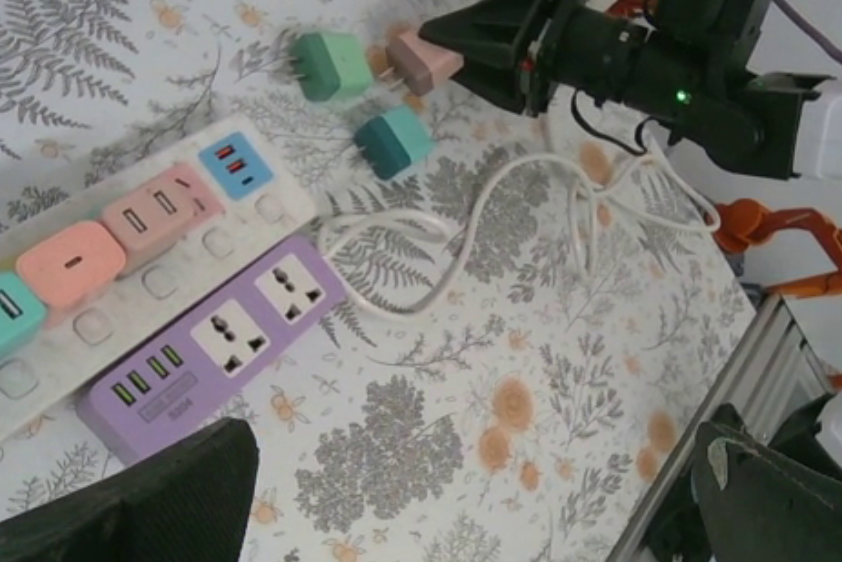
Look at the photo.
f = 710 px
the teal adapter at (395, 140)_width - 4.9 cm.
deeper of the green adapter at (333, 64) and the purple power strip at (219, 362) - The green adapter.
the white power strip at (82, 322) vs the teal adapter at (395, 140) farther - The teal adapter.
